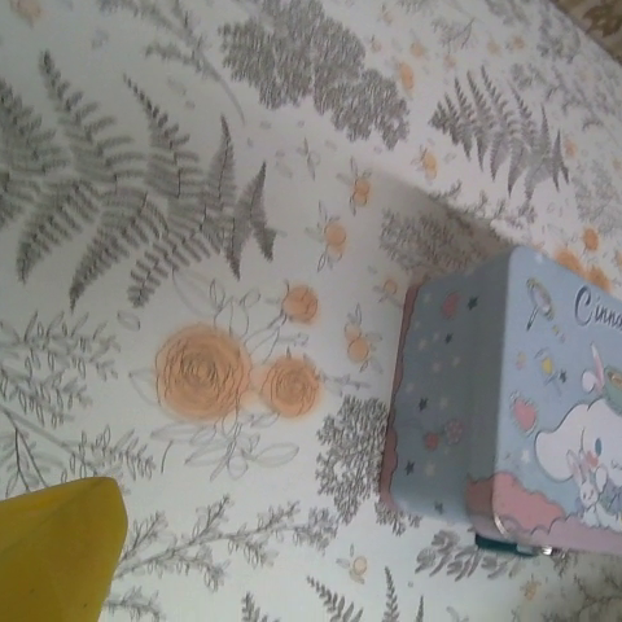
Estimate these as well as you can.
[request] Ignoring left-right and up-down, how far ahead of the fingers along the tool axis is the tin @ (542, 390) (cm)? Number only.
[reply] 11.4
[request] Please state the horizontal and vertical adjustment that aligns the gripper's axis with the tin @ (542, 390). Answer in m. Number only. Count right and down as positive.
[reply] [0.076, 0.056]
